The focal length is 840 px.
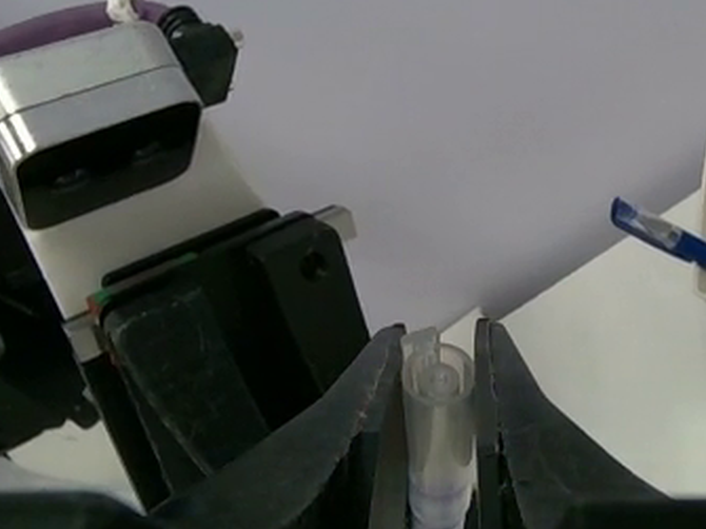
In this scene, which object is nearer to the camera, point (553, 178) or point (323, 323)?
point (323, 323)

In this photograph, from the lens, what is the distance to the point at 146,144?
19.4 centimetres

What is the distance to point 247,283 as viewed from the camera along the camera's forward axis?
0.22m

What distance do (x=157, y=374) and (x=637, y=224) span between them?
23.3cm

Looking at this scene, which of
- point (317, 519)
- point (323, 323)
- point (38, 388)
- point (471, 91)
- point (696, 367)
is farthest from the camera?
point (471, 91)

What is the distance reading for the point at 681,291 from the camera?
1.814 ft

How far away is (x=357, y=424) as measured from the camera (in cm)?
9.8

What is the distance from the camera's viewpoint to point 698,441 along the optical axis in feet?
1.53

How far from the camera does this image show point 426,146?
634 mm

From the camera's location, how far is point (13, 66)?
0.592 ft

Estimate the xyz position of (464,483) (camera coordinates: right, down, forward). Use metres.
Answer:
(0.019, 0.037, 0.140)

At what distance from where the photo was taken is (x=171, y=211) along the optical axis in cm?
21.7

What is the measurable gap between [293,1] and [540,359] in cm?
31.4

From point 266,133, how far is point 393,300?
18.8 centimetres

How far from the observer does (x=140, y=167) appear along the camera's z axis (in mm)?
201

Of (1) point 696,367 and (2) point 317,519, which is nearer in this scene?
(2) point 317,519

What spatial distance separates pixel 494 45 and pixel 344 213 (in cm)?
38.8

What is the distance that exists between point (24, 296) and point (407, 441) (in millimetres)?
200

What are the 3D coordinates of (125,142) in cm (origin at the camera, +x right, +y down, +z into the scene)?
(-4.9, -2.7, 18.9)

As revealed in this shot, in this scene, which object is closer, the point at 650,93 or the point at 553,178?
the point at 650,93

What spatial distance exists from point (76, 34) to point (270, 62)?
423 mm

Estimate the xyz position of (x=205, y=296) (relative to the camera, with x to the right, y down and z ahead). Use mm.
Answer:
(-35, 8, 211)

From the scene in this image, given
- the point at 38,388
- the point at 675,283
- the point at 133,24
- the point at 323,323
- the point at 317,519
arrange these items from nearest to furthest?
the point at 317,519 → the point at 133,24 → the point at 323,323 → the point at 38,388 → the point at 675,283
